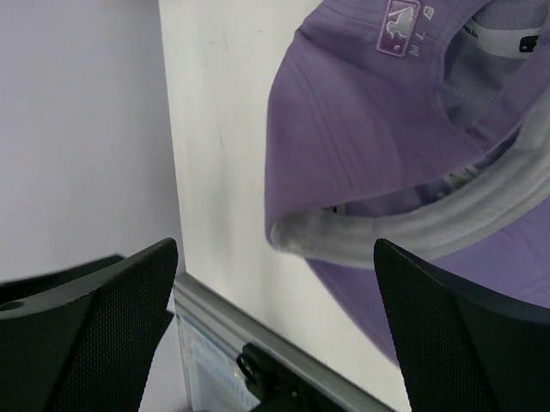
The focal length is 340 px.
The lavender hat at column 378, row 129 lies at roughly 162 millimeters from the camera.
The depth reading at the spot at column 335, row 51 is 184 millimeters.
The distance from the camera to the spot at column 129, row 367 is 106 millimeters.
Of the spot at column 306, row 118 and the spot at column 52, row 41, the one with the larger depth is the spot at column 52, row 41.
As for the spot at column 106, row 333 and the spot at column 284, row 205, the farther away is the spot at column 284, row 205.
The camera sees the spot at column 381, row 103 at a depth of 168 millimeters.
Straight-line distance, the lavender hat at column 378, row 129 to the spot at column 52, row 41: 443 millimeters.
